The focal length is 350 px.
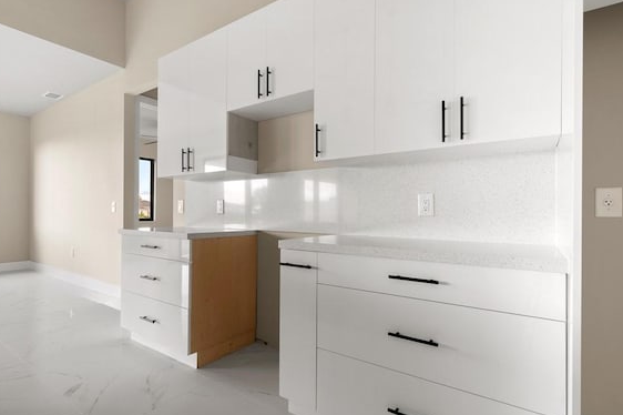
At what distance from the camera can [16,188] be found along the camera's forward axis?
5.83 metres

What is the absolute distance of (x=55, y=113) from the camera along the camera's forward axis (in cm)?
528

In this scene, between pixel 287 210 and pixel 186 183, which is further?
pixel 186 183

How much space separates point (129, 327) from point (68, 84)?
11.6 ft

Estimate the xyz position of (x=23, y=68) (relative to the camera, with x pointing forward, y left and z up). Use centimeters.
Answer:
(397, 330, 159)

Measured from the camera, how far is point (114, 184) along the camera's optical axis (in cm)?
408

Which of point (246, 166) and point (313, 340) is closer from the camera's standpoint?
point (313, 340)

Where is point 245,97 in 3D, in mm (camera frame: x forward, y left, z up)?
(2295, 433, 719)

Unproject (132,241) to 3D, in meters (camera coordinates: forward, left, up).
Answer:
(2.61, 1.35, -0.26)

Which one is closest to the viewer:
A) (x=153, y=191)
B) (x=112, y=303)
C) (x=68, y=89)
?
(x=112, y=303)

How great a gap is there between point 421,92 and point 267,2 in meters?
1.69

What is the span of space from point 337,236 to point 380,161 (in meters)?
0.50

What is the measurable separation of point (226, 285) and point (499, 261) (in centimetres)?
180

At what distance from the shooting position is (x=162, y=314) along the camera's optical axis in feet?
7.71

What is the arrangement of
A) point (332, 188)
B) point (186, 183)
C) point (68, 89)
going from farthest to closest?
point (68, 89), point (186, 183), point (332, 188)

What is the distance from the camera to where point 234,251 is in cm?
252

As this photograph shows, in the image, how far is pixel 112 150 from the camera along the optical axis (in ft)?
13.5

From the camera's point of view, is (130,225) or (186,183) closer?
(186,183)

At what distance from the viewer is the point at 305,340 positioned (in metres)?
1.65

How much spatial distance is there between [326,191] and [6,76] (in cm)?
449

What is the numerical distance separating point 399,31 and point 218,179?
1.82 meters

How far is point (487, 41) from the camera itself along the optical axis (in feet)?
4.74

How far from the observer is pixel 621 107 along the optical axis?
1.61 metres
